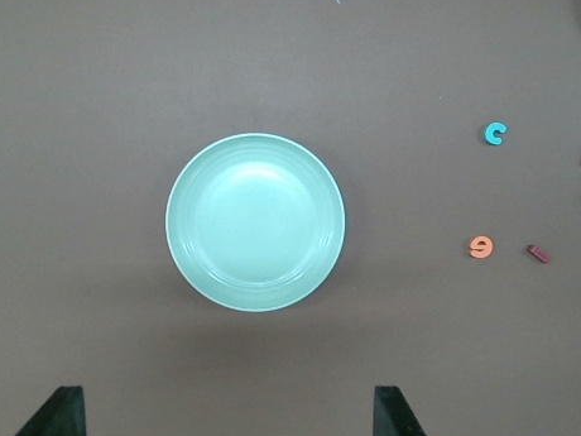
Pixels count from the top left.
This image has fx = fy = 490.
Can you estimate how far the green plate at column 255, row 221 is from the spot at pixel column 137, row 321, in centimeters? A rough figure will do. About 18 cm apart.
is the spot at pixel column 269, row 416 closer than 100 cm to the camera yes
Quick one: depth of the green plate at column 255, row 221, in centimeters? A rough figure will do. It's 56 cm away.
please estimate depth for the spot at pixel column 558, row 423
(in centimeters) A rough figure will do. Approximately 61 cm.
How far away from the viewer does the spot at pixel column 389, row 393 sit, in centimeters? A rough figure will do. That's 15 cm.
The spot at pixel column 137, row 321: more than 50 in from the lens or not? no
